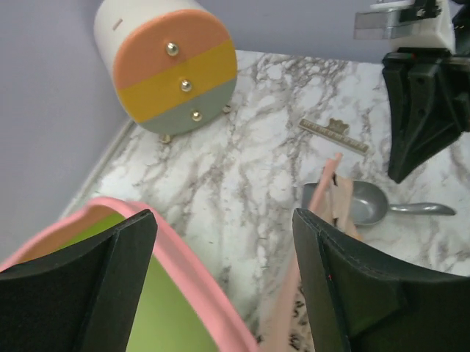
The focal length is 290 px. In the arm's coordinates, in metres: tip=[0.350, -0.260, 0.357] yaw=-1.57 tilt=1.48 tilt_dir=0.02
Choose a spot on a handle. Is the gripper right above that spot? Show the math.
Handle: at (418, 208)
Spot straight below the gripper: (267, 319)
Error right in the image ≈ 0.245 m
Error up in the image ≈ 0.142 m
Image right, in the arm's axes = (cos(yaw), sin(yaw)) = (cos(-1.57), sin(-1.57)) = (0.001, -1.000)
Image up, in the arm's axes = (-sin(yaw), cos(yaw)) = (1.000, 0.001)
Move = error right × image right + error up × image up = 0.245 × (0.001, -1.000) + 0.142 × (1.000, 0.001) = (0.142, -0.245) m
Target = tip + move = (0.350, -0.260) + (0.142, -0.245) = (0.492, -0.505) m
Distance to move = √(0.142² + (-0.245)²) = 0.283 m
Lined up (within 0.02 m)? 0.283 ≥ 0.02, so no
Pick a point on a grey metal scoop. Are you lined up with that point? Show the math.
Grey metal scoop: at (371, 205)
Spot straight below the gripper: (267, 319)
Error right in the image ≈ 0.189 m
Error up in the image ≈ 0.172 m
Image right, in the arm's axes = (cos(yaw), sin(yaw)) = (cos(-1.57), sin(-1.57)) = (0.001, -1.000)
Image up, in the arm's axes = (-sin(yaw), cos(yaw)) = (1.000, 0.001)
Move = error right × image right + error up × image up = 0.189 × (0.001, -1.000) + 0.172 × (1.000, 0.001) = (0.172, -0.189) m
Target = tip + move = (0.350, -0.260) + (0.172, -0.189) = (0.522, -0.449) m
Distance to move = √(0.172² + (-0.189)²) = 0.256 m
Lined up (within 0.02 m)? 0.256 ≥ 0.02, so no
